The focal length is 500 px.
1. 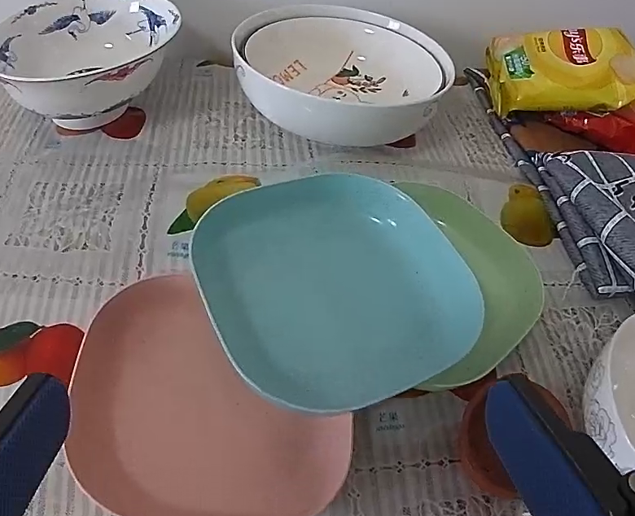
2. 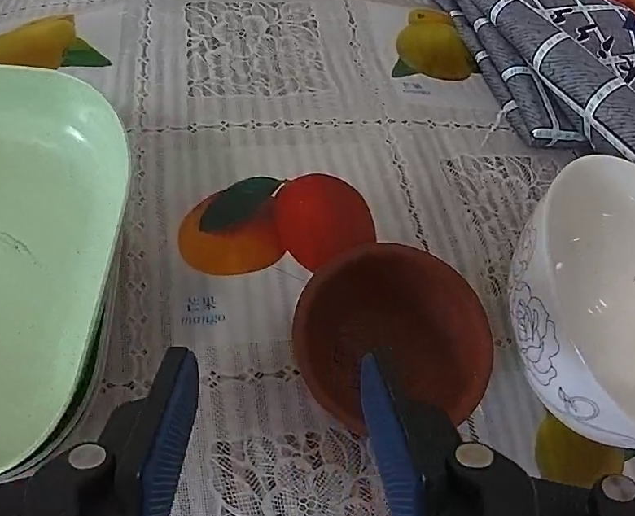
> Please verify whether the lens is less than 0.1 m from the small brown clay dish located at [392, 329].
no
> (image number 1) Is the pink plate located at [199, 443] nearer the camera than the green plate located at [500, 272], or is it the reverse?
the pink plate
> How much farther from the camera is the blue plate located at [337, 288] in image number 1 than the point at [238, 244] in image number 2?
0.080 m
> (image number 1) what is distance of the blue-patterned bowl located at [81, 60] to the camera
0.434 m
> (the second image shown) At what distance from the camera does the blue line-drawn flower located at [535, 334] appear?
0.161 m
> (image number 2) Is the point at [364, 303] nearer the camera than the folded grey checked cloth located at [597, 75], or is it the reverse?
the point at [364, 303]
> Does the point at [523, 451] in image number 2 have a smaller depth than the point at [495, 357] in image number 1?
yes
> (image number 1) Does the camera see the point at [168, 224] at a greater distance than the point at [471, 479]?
yes
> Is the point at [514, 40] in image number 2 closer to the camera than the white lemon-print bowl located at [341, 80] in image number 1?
yes
